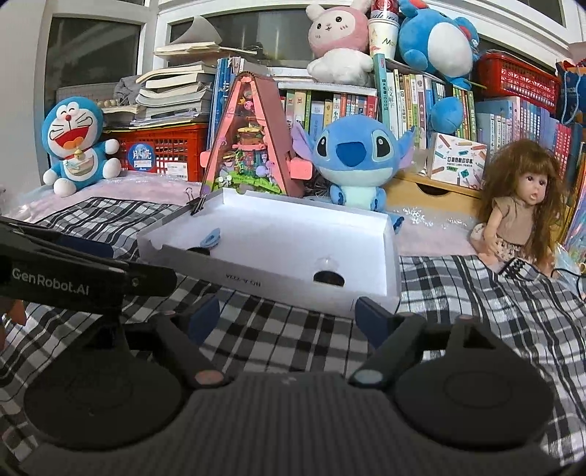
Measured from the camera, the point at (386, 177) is 42.2 cm away.
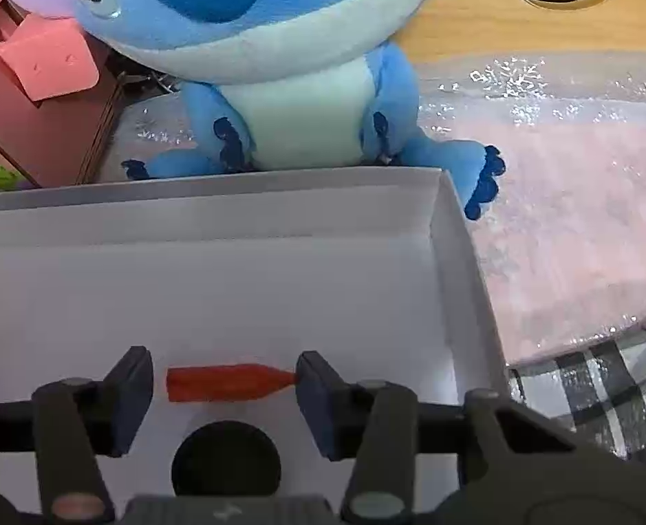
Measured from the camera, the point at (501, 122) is 25.8 cm away.
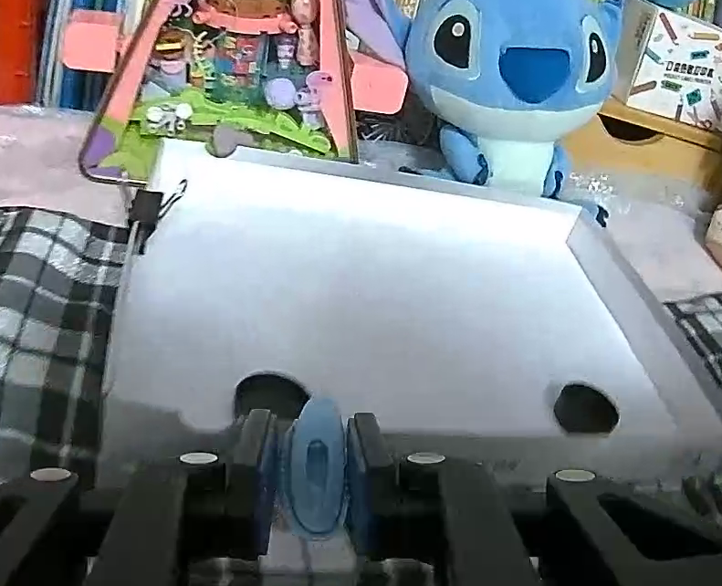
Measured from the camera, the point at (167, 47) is 39.0 cm away.
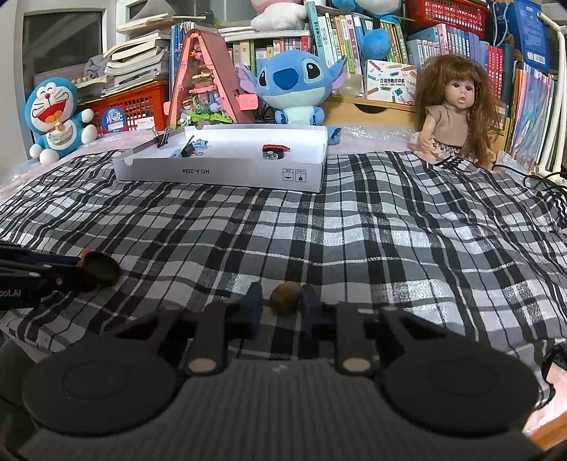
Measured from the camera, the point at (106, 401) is 3.7 cm away.
